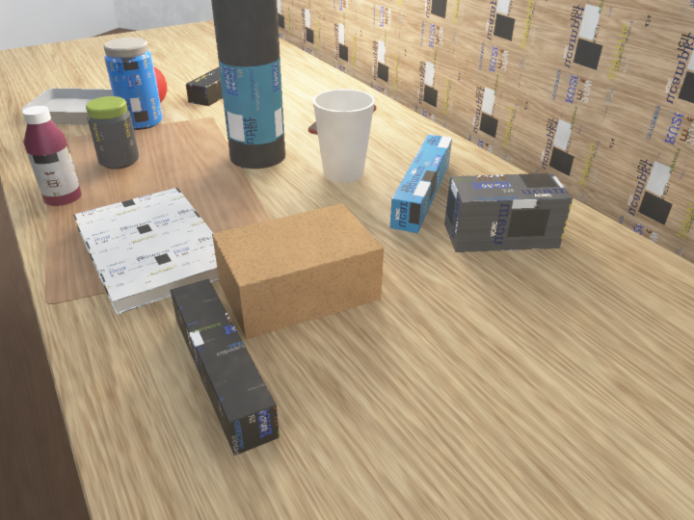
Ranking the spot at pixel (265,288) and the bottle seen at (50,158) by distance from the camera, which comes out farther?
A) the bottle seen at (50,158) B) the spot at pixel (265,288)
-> A
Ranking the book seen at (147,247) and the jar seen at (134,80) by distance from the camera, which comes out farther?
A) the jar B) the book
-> A
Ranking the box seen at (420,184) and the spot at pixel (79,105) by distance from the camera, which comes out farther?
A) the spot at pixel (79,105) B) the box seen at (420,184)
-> A
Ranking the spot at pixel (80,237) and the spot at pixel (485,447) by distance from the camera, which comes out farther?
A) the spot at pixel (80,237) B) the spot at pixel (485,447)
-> A
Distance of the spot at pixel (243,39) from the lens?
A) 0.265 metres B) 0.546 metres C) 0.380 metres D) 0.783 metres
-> D
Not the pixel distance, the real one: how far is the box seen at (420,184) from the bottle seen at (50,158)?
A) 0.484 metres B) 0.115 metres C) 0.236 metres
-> A
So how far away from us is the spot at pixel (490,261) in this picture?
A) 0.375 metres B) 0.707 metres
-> B
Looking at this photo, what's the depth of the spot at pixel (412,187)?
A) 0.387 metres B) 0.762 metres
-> B
